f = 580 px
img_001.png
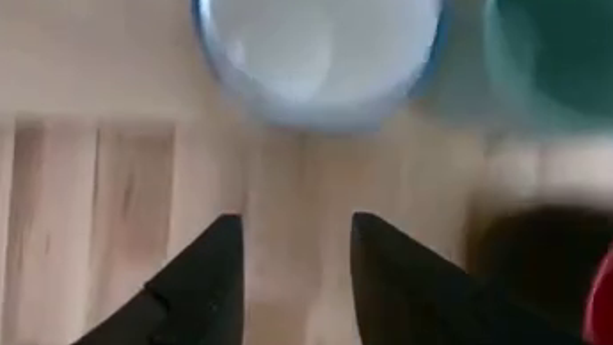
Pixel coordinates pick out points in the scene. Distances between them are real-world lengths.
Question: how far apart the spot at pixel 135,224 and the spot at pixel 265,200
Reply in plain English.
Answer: Measured in 3D, the distance from the spot at pixel 135,224 to the spot at pixel 265,200 is 7.5 centimetres.

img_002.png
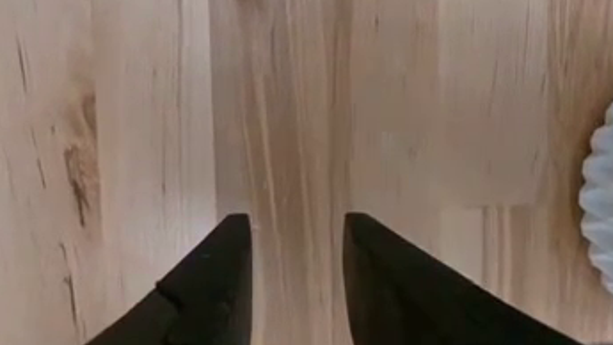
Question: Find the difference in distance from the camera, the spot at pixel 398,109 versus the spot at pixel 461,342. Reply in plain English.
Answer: Depth-wise, the spot at pixel 398,109 exceeds the spot at pixel 461,342 by 16.4 centimetres.

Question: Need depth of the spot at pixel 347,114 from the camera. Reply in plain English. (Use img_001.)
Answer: The spot at pixel 347,114 lies at roughly 17.6 centimetres from the camera.

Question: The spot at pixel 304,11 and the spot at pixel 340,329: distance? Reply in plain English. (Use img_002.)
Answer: Taking depth into account, the spot at pixel 304,11 and the spot at pixel 340,329 are 12.5 centimetres apart.

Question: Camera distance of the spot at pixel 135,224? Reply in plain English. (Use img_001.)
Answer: The spot at pixel 135,224 sits 32.0 centimetres from the camera.

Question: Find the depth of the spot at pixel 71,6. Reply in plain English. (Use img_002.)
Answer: The spot at pixel 71,6 lies at roughly 20.6 centimetres from the camera.

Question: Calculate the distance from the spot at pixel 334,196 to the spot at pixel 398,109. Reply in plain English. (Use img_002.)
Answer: As the crow flies, the spot at pixel 334,196 to the spot at pixel 398,109 is 4.2 centimetres.

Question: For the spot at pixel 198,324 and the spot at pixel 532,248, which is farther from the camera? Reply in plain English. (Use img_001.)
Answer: Looking at the spot at pixel 198,324 and the spot at pixel 532,248, the one further back is the spot at pixel 532,248.

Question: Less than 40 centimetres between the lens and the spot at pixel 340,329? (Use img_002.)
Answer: Yes.

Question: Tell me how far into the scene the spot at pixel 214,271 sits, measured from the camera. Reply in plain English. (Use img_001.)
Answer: The picture puts the spot at pixel 214,271 at a depth of 7.9 centimetres.

